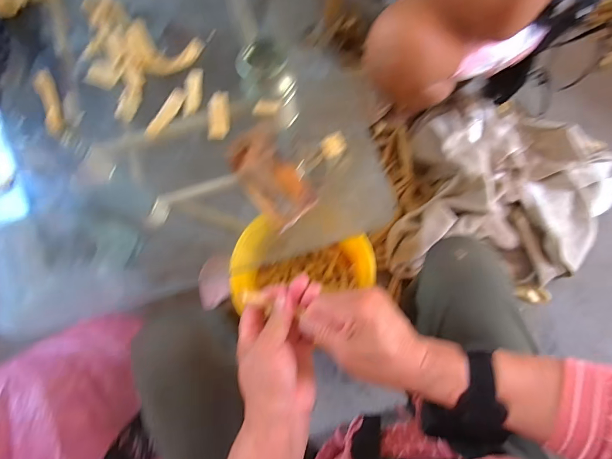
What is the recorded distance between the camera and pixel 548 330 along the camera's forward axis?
0.818m

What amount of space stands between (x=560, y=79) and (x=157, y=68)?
85.3 cm

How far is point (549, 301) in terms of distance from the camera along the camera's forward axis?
85.7cm

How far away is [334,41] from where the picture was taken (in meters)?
0.946

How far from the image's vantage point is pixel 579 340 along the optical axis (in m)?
0.829

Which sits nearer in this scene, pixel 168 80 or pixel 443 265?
pixel 443 265

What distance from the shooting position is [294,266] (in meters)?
0.798

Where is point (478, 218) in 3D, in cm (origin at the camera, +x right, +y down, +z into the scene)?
(35.4, -2.3, 75.1)

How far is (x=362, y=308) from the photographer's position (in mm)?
310

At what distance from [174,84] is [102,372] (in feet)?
1.806

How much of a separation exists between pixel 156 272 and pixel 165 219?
0.398 feet

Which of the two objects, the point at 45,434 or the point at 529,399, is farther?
the point at 45,434

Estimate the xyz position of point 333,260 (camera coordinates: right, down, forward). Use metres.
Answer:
(0.061, 0.068, 0.813)

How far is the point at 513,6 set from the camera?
1.683 feet

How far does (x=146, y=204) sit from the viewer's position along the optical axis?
2.889 feet

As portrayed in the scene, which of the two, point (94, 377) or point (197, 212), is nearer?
point (94, 377)

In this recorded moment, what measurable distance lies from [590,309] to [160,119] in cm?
97.4

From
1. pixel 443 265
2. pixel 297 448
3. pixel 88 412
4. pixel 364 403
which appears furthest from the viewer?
pixel 364 403

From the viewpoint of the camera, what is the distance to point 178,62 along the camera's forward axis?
21.06 inches

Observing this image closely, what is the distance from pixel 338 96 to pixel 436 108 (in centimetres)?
24.6

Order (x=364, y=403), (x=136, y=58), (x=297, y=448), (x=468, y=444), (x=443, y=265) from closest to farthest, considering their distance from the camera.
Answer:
(x=297, y=448) → (x=468, y=444) → (x=443, y=265) → (x=136, y=58) → (x=364, y=403)

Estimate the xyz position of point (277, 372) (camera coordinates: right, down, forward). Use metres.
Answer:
(-0.024, 0.124, 0.320)

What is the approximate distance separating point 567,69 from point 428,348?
823 mm
